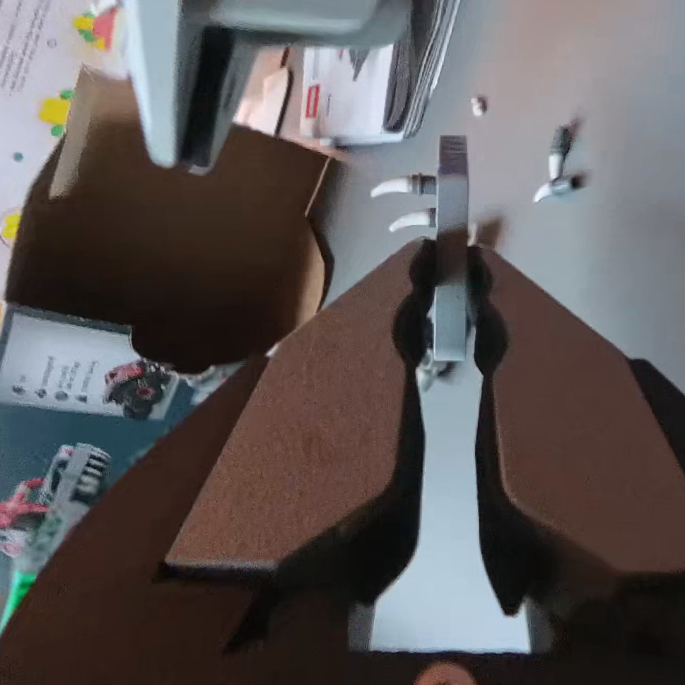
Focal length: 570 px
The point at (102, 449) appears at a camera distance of 0.360 metres.
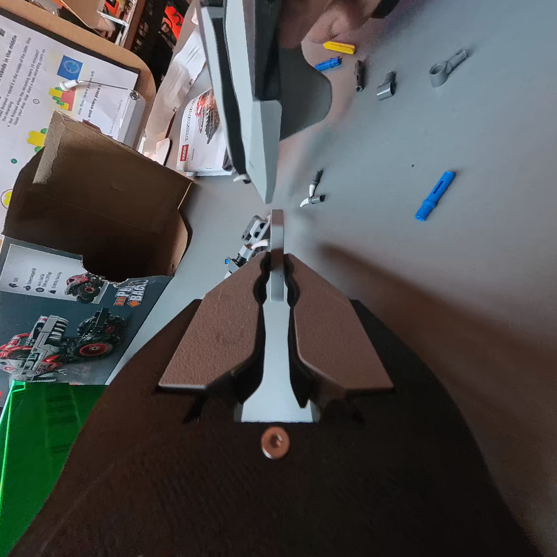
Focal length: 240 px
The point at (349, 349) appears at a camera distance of 0.075 metres.
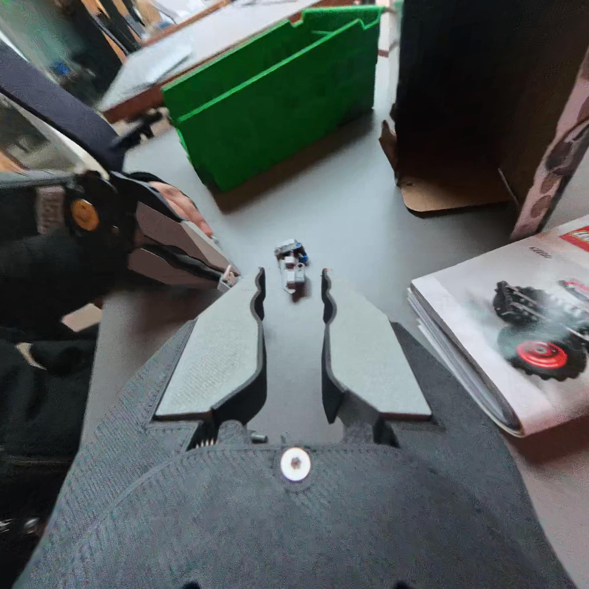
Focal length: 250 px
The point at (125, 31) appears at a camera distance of 3.349 metres.
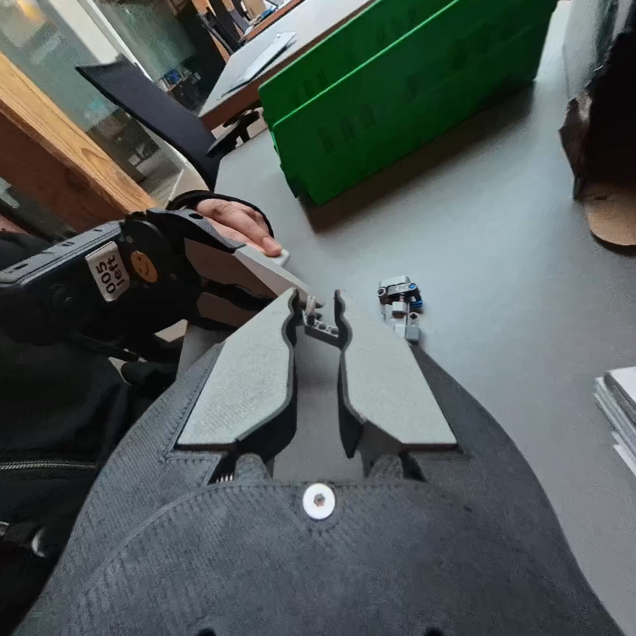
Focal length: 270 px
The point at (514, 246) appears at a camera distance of 0.192 metres.
